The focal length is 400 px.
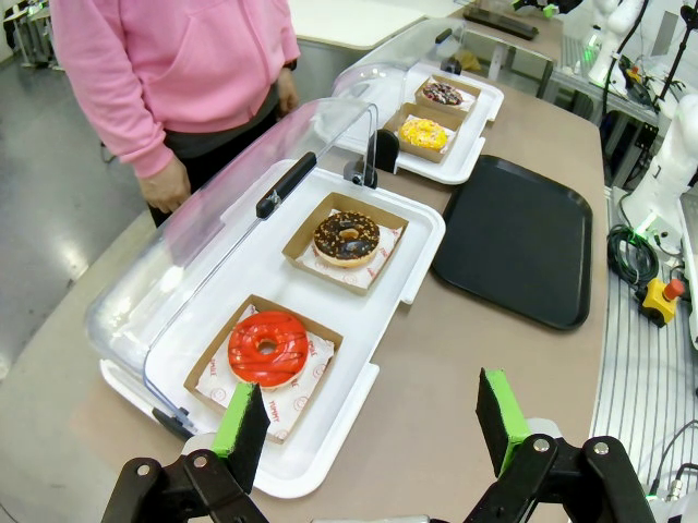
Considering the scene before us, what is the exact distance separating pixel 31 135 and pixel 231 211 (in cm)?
312.1

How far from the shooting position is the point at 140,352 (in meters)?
0.269

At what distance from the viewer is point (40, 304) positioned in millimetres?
1401

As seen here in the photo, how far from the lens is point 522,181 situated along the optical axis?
70.8cm

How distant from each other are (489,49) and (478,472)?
6.310ft

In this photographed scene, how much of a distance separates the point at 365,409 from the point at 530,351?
9.34 inches

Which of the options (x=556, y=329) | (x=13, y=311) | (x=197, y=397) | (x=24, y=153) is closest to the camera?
(x=197, y=397)

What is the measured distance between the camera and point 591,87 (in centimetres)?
133.8

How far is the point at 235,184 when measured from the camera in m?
0.363

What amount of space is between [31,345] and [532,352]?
1554mm

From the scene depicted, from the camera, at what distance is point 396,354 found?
0.476 metres

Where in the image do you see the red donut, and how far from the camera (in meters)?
(268, 347), 0.441 meters

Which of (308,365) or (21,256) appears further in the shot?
(21,256)

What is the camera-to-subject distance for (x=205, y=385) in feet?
1.392

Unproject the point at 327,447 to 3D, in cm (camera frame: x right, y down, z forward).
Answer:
(-2.2, 18.6, 38.1)

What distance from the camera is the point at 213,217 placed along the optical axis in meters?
0.334

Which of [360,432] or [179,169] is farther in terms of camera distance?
[179,169]

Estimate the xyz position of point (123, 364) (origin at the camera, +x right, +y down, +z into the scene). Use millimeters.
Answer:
(-176, 76, 269)
